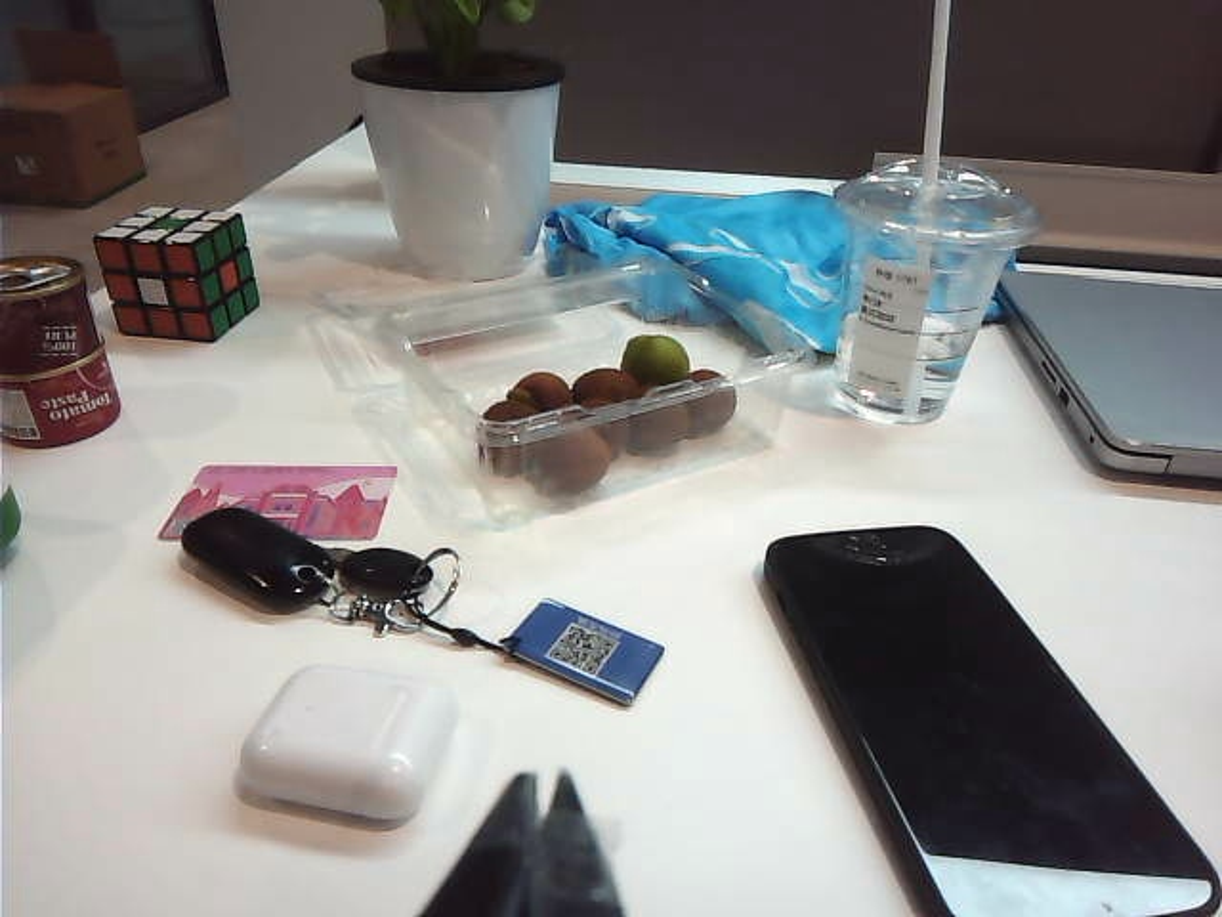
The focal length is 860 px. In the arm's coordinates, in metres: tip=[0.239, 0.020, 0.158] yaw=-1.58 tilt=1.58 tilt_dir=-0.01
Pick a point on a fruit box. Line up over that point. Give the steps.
Fruit box: at (451, 354)
Where the gripper would land: below the image
Gap right in the image ≈ -0.092 m
Gap up in the image ≈ 0.392 m
Image right, in the arm's axes = (cos(yaw), sin(yaw)) = (cos(-1.58), sin(-1.58)) = (-0.009, -1.000)
Image up, in the arm's axes = (-sin(yaw), cos(yaw)) = (1.000, -0.009)
Move = gap right · image right + gap up · image up = -0.092 · (-0.009, -1.000) + 0.392 · (1.000, -0.009) = (0.393, 0.088) m
Target = tip + move = (0.239, 0.020) + (0.393, 0.088) = (0.632, 0.108) m
Distance to move = √(0.393² + 0.088²) = 0.403 m
Lined up to begin with (within 0.02 m)? 0.403 ≥ 0.02, so no
